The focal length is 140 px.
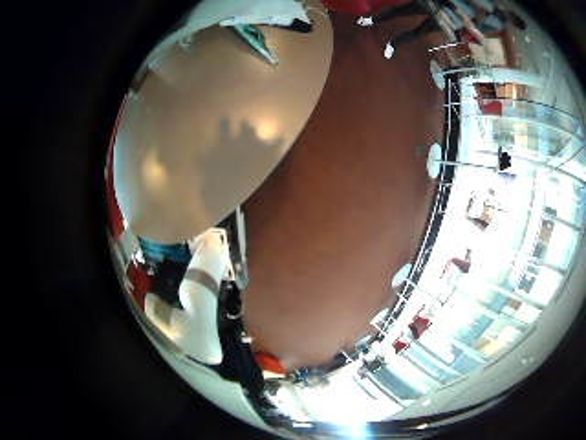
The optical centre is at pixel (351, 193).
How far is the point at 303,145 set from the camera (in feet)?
3.213

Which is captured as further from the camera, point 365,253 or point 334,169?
point 365,253

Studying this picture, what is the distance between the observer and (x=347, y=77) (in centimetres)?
100.6

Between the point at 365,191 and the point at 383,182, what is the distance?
269mm

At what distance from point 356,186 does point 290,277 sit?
1.123 meters

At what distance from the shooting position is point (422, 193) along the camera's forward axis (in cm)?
206.5

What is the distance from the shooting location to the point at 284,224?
3.398ft

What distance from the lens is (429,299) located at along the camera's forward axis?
2196 mm

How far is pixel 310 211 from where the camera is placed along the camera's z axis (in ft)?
3.724

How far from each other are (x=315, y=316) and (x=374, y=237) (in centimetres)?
138.5

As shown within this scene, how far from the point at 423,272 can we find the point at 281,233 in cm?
278.6

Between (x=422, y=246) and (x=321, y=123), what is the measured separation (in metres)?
2.722

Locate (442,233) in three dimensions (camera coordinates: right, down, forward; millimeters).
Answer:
(1726, 764, 2276)

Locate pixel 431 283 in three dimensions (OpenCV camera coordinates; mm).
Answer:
(1619, 1826, 2239)

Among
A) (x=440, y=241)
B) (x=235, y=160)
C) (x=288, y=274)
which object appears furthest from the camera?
(x=440, y=241)

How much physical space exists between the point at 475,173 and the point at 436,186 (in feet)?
2.539

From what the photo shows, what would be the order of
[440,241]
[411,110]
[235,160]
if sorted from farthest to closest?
[440,241]
[411,110]
[235,160]

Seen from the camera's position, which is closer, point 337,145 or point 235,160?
point 235,160

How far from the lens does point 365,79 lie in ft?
3.613

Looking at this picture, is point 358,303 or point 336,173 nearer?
point 336,173

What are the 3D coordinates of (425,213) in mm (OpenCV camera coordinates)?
(1349, 362, 2314)

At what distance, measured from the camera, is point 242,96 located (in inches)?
7.44

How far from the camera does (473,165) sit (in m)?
1.536
